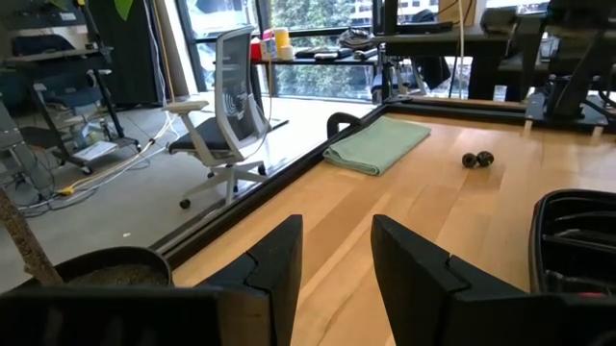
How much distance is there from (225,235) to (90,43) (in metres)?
3.400

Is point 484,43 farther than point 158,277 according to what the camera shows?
Yes

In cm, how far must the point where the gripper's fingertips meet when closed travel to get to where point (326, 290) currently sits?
23.0

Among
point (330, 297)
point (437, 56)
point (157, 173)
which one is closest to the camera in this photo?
point (330, 297)

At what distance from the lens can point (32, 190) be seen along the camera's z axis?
2.605 m

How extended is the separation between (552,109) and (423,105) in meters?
0.269

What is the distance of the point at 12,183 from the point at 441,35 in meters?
3.483

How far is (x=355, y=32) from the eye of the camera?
231.3cm

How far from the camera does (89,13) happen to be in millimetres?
2725

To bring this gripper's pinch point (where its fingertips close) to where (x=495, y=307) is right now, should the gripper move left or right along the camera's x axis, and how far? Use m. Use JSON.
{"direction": "right", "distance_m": 0.017}

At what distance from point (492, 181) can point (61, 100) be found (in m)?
3.882

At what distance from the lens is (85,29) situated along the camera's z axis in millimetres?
2920

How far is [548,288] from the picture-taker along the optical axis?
25.9 cm

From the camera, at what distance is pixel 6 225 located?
16.4 cm

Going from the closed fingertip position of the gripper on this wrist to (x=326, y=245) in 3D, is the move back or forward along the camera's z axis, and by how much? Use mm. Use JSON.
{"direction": "forward", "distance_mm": 268}

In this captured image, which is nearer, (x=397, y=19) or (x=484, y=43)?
(x=484, y=43)

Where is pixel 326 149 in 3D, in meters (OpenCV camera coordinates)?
(0.030, -0.050, 0.586)

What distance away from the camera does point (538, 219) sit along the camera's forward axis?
0.315 metres

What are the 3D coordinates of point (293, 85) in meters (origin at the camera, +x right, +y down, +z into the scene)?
(-0.224, -1.151, 3.938)

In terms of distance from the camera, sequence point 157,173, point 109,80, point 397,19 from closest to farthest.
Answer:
point 397,19 → point 157,173 → point 109,80

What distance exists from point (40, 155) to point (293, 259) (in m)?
4.135

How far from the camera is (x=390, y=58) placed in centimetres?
122.0

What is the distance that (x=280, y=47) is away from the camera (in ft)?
7.933

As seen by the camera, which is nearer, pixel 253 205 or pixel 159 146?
pixel 253 205

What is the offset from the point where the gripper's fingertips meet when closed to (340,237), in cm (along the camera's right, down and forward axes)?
(2.7, 5.8, 27.9)

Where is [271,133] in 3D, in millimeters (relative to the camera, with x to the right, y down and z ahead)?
(-412, -455, 3309)

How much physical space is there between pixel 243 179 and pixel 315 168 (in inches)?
65.83
